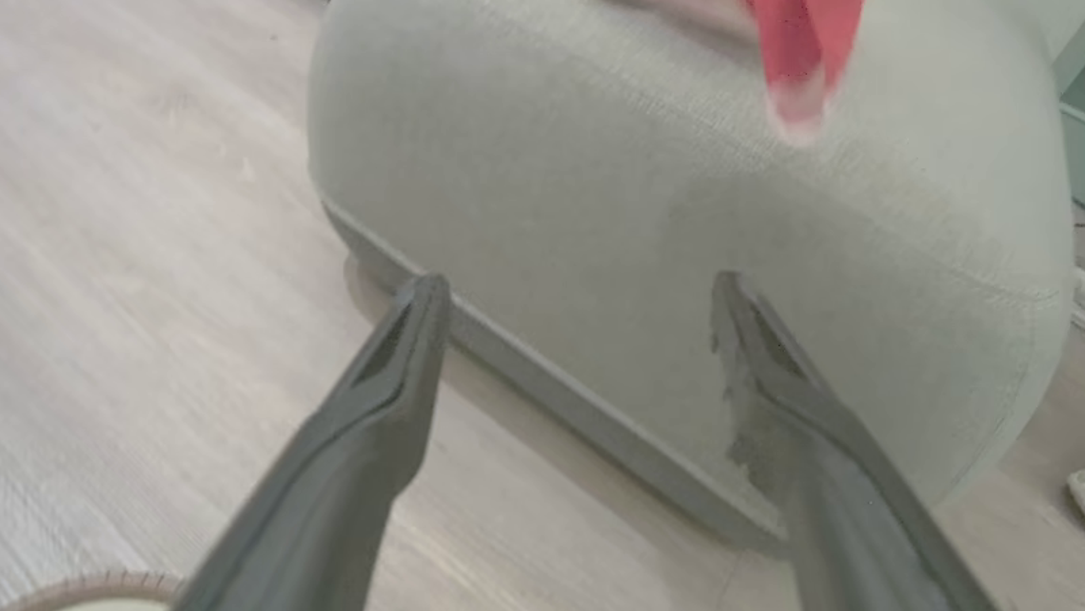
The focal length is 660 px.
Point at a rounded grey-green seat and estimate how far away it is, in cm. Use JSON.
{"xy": [616, 139], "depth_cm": 42.8}
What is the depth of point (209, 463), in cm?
50.1
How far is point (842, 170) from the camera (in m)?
0.391
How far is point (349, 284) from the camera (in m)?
0.683
